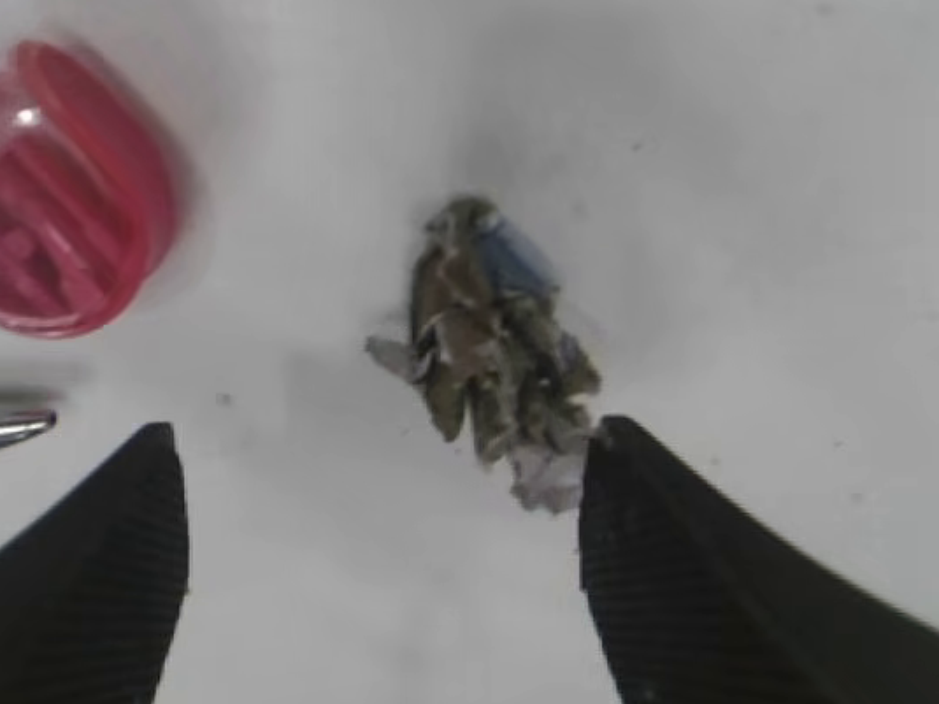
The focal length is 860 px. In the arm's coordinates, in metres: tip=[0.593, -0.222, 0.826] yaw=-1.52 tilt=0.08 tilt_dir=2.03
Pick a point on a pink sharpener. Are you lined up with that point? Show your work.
Pink sharpener: at (27, 190)
Spot straight below the gripper: (388, 333)
Error right in the image ≈ -0.054 m
Error up in the image ≈ 0.029 m
Image right, in the arm's axes = (cos(yaw), sin(yaw)) = (cos(-1.52), sin(-1.52)) = (0.051, -0.999)
Image up, in the arm's axes = (-sin(yaw), cos(yaw)) = (0.999, 0.051)
Move = error right * image right + error up * image up = -0.054 * (0.051, -0.999) + 0.029 * (0.999, 0.051) = (0.026, 0.055) m
Target = tip + move = (0.593, -0.222) + (0.026, 0.055) = (0.619, -0.167) m
Distance to move = sqrt(0.026^2 + 0.055^2) = 0.061 m
Lined up (within 0.02 m)? 0.061 >= 0.02, so no
